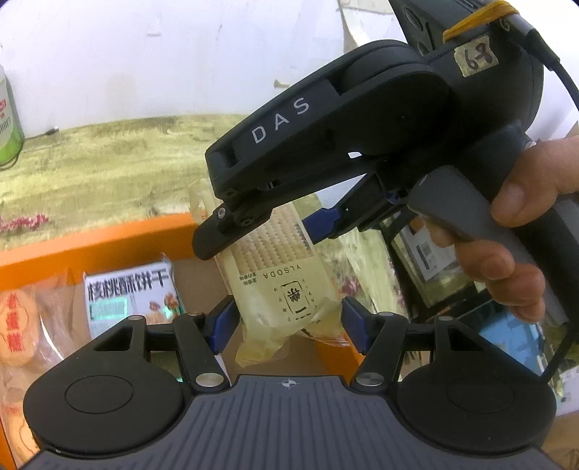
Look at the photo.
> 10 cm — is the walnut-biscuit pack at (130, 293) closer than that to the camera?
no
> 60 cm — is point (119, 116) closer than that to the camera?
yes
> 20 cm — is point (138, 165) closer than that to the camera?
no
